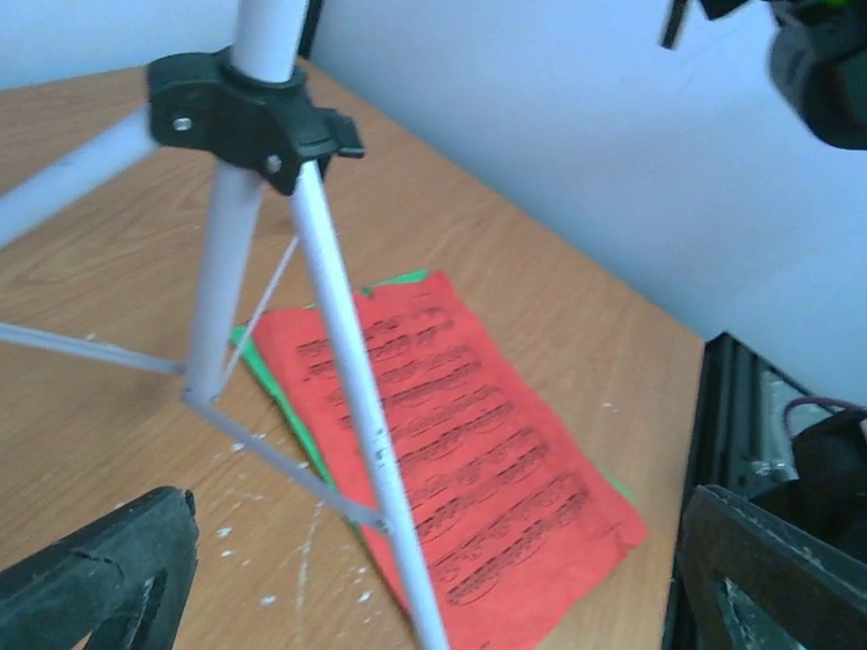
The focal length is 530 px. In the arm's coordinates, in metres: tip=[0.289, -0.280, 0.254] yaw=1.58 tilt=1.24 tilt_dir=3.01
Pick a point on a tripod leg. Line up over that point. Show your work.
Tripod leg: pixel (312, 215)
Spot straight below the gripper: below the image
Gap right in the image ≈ -0.036 m
Gap up in the image ≈ 0.113 m
Image right, in the arm's axes = (cos(yaw), sin(yaw)) = (cos(1.58), sin(1.58)) = (-0.009, 1.000)
Image up, in the arm's axes = (-sin(yaw), cos(yaw)) = (-1.000, -0.009)
Move = gap right * image right + gap up * image up = -0.036 * (-0.009, 1.000) + 0.113 * (-1.000, -0.009) = (-0.113, -0.037) m
New position = tip + move = (0.289, -0.280) + (-0.113, -0.037) = (0.176, -0.317) m
Length of the move = sqrt((-0.113)^2 + (-0.037)^2) = 0.119 m
Already lined up (within 0.02 m)? 0.119 >= 0.02, so no
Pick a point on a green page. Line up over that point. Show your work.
Green page: pixel (251, 355)
Spot straight below the gripper: below the image
Gap right in the image ≈ -0.049 m
Gap up in the image ≈ 0.215 m
Image right, in the arm's axes = (cos(yaw), sin(yaw)) = (cos(1.58), sin(1.58)) = (-0.009, 1.000)
Image up, in the arm's axes = (-sin(yaw), cos(yaw)) = (-1.000, -0.009)
Move = gap right * image right + gap up * image up = -0.049 * (-0.009, 1.000) + 0.215 * (-1.000, -0.009) = (-0.215, -0.051) m
New position = tip + move = (0.289, -0.280) + (-0.215, -0.051) = (0.074, -0.331) m
Length of the move = sqrt((-0.215)^2 + (-0.051)^2) = 0.221 m
Already lined up (within 0.02 m)? 0.221 >= 0.02, so no
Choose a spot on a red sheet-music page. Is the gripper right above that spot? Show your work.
Red sheet-music page: pixel (522, 527)
Spot straight below the gripper: below the image
Gap right in the image ≈ 0.168 m
Gap up in the image ≈ 0.127 m
Image right, in the arm's axes = (cos(yaw), sin(yaw)) = (cos(1.58), sin(1.58)) = (-0.009, 1.000)
Image up, in the arm's axes = (-sin(yaw), cos(yaw)) = (-1.000, -0.009)
Move = gap right * image right + gap up * image up = 0.168 * (-0.009, 1.000) + 0.127 * (-1.000, -0.009) = (-0.129, 0.167) m
New position = tip + move = (0.289, -0.280) + (-0.129, 0.167) = (0.160, -0.113) m
Length of the move = sqrt((-0.129)^2 + 0.167^2) = 0.211 m
Lined up (within 0.02 m)? 0.211 >= 0.02, so no
